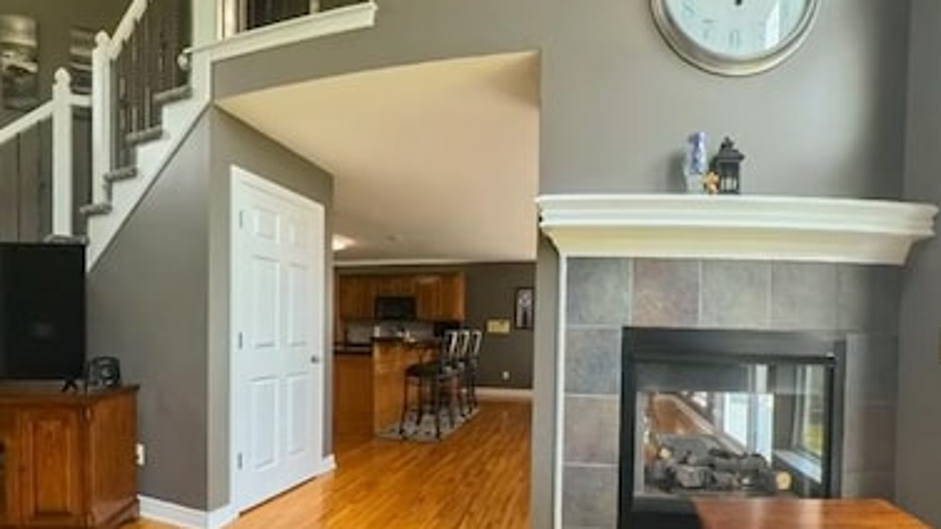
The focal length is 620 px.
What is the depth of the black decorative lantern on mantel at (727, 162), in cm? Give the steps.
Endpoints: (729, 136), (721, 194)
Actual span ~ 22.5 cm
Span in the image = sqrt((729 - 721)**2 + (194 - 136)**2) = 59 px
Distance from the camera = focal length * actual span / span in the image = 620 * 22.5 / 59 = 236.4 cm
